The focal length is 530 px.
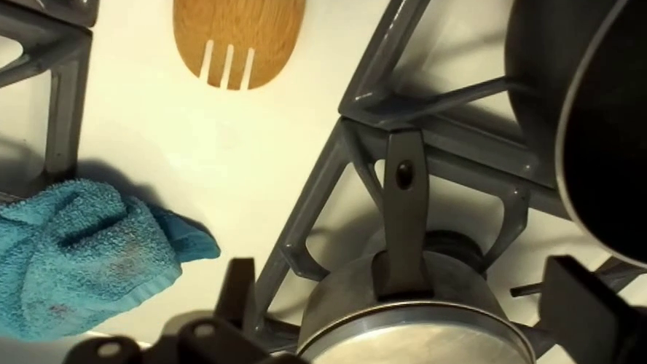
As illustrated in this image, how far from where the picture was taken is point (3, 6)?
0.875 ft

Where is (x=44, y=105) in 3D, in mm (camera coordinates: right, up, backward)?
(-164, 45, -310)

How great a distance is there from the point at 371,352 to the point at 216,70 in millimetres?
182

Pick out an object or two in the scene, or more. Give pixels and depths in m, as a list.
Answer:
- cream lidded pot (406,359): 0.309 m
- teal cloth (57,258): 0.293 m

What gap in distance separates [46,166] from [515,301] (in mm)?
359

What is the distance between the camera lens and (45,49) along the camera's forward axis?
0.274 metres

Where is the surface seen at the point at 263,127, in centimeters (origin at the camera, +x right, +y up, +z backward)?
(-3.7, 3.3, -32.4)

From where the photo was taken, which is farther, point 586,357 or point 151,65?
point 151,65

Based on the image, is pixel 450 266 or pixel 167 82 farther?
pixel 450 266

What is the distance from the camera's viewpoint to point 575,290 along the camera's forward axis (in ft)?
0.464

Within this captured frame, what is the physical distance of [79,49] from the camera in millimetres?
281

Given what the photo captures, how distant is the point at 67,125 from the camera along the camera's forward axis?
0.312 m

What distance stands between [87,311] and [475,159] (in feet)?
0.899

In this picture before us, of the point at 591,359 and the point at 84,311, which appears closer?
the point at 591,359

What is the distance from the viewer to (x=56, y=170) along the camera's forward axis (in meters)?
0.330

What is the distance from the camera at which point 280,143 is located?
1.088ft

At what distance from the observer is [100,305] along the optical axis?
34.1 centimetres

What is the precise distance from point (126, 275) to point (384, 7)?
0.223m
